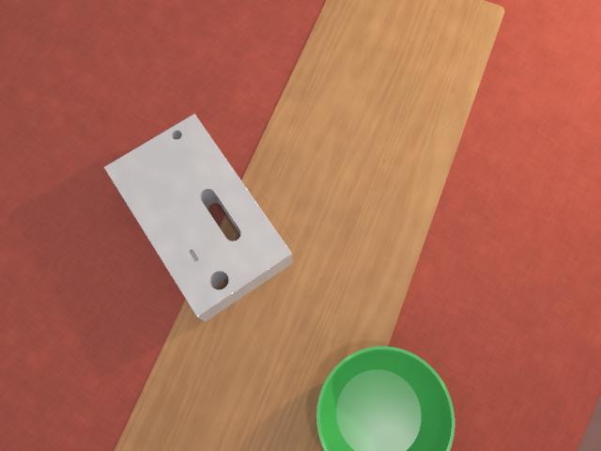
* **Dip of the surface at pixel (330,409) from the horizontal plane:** 51°
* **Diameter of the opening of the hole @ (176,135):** 0.010 m
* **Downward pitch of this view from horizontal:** 74°
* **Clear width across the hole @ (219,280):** 0.018 m
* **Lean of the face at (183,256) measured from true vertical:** 90°
